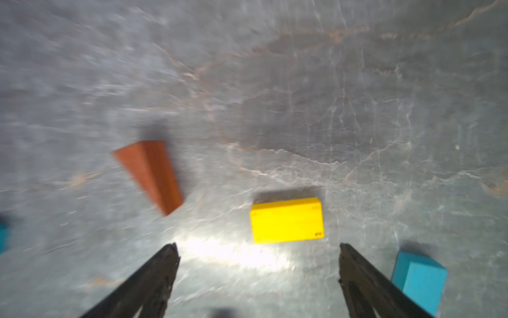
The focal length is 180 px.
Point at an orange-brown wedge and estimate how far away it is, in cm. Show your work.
Location: (151, 173)
Edges: (134, 143), (183, 202)
Size in pixels = √((183 − 134)² + (202 − 143)²) = 77 px
True size ≈ 6.2 cm
Depth = focal length × true size ÷ size in pixels = 180 × 6.2 ÷ 77 = 14.5 cm
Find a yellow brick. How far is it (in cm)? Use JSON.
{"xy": [287, 219], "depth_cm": 14.8}
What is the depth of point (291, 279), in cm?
16.7
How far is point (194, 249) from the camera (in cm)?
17.2
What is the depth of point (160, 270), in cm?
8.1
